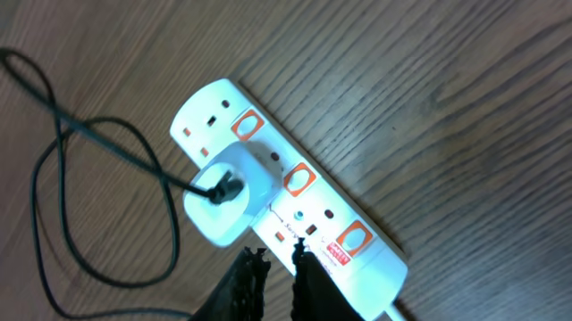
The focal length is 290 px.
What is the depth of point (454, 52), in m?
0.18
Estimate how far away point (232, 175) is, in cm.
17.9
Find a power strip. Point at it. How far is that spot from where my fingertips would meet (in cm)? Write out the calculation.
Where the fingertips would meet: at (282, 265), depth ≈ 9.5 cm
Power strip: at (313, 212), depth ≈ 20.0 cm
Ahead = object depth - fingertip depth = 20.0 - 9.5 = 10.5 cm
Right of the fingertips ≈ 2.1 cm
Down from the fingertips ≈ 0.2 cm
Total distance = √(ahead² + right² + down²) = √(10.5² + 2.1² + 0.2²) = 10.7 cm
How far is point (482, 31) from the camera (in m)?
0.18
